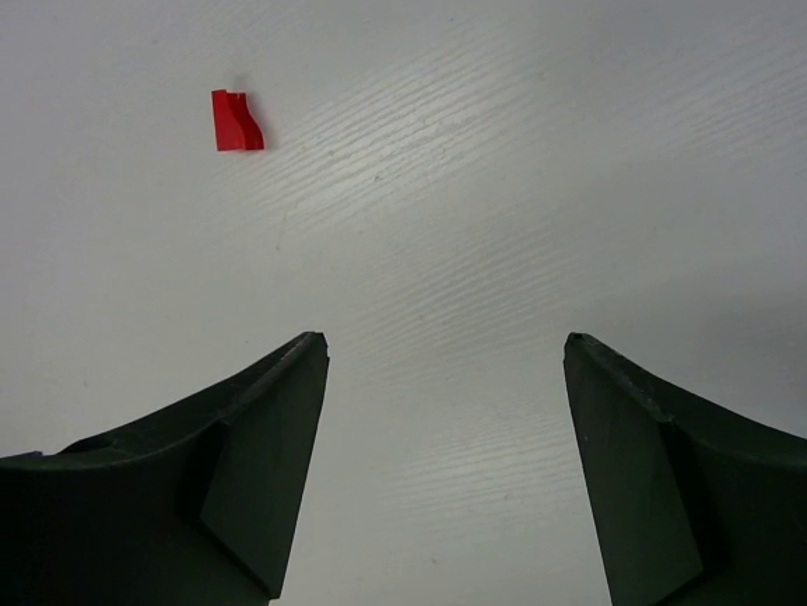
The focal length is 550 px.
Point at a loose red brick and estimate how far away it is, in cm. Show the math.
Location: (235, 121)
Edge pixels: (215, 122), (255, 119)
Size in pixels = √((255 - 215)² + (122 - 119)²) = 40 px
Real size ≈ 2.1 cm
Distance = focal length · real size / size in pixels = 550 · 2.1 / 40 = 28.9 cm
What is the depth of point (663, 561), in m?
0.080
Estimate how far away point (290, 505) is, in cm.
11.9
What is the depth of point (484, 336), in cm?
27.0
